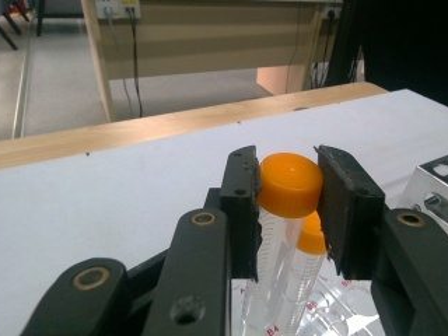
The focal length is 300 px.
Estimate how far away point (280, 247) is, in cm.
10.5
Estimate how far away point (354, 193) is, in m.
0.078
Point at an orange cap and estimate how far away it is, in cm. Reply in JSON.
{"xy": [290, 172], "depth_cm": 10.2}
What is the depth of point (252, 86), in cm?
235.4
